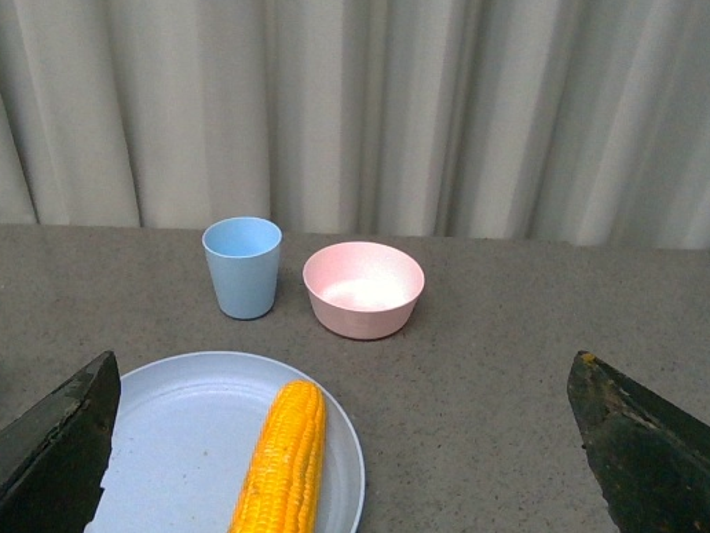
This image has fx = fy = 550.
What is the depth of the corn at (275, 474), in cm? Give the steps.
Actual size ≈ 4.8 cm
Edges: (248, 470), (321, 482)
Size in the image = √((321 − 248)² + (482 − 470)²) = 74 px
Distance from the camera = focal length × actual size / size in the image = 550 × 4.8 / 74 = 35.7 cm
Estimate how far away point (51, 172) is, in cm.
70.6
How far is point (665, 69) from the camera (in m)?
0.58
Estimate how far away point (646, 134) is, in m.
0.63
